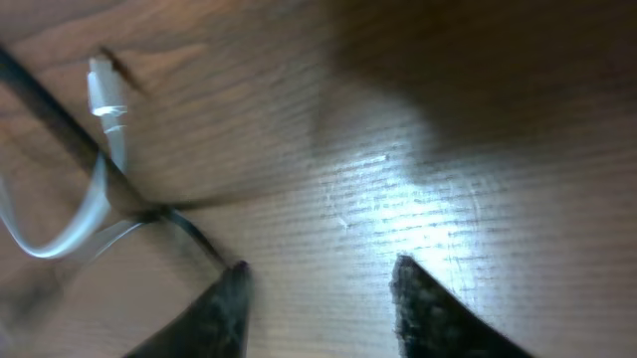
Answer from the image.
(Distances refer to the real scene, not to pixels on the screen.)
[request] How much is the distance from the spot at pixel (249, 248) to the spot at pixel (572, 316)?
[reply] 5.4in
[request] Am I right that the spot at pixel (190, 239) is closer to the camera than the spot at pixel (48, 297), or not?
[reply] yes
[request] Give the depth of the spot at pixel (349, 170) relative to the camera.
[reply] 4.8in
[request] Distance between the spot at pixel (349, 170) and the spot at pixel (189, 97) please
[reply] 2.8in
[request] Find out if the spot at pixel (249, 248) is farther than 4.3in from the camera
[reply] yes
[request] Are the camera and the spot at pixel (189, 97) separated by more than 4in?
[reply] yes
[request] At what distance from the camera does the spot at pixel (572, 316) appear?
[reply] 4.8in
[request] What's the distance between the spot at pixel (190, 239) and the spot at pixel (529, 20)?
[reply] 6.5in
